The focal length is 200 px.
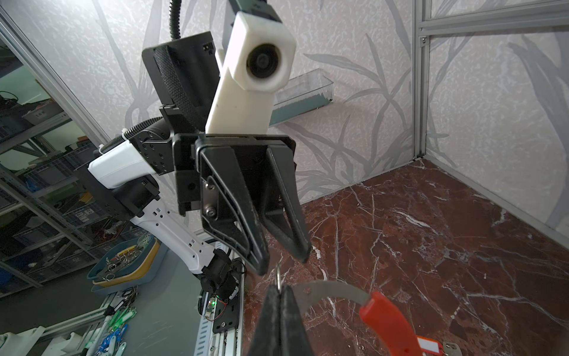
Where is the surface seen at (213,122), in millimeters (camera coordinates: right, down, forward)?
(-49, -41, 155)

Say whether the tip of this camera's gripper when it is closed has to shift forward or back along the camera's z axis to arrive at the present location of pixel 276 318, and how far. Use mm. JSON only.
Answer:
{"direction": "back", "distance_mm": 24}

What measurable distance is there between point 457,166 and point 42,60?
4.094 feet

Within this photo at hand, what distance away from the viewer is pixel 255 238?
107mm

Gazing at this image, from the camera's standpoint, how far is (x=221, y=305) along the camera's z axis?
0.547 meters

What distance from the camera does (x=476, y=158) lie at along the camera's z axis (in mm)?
567

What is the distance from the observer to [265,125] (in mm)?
174

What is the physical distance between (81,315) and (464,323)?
1122mm

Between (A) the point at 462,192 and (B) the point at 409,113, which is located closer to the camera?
(A) the point at 462,192

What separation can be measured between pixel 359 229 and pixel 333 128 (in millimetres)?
339

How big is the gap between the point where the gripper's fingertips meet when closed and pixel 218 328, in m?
0.544

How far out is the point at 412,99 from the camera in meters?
0.696

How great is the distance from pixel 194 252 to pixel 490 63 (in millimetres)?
797

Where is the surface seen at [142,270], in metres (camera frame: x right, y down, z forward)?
(-0.488, 0.307, 0.724)

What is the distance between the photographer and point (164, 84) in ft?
0.647

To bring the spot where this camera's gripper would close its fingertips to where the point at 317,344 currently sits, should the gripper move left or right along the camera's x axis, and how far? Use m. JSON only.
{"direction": "right", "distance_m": 0.086}

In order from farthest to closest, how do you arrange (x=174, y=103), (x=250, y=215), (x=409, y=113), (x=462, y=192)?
(x=409, y=113)
(x=462, y=192)
(x=174, y=103)
(x=250, y=215)

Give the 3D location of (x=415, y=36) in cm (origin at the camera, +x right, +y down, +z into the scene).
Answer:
(41.2, -39.5, 59.2)

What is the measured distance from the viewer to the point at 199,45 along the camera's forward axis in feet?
0.584

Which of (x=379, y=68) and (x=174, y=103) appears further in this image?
(x=379, y=68)

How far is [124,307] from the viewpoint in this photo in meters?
0.687

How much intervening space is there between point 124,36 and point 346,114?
69.0 cm

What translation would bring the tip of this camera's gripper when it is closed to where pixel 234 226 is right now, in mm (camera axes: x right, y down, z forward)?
(-30, -18, 55)

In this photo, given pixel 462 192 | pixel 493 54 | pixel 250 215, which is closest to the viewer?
pixel 250 215

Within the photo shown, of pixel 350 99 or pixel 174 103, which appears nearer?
pixel 174 103

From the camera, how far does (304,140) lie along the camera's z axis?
73.6cm

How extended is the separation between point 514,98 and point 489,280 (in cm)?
36.8
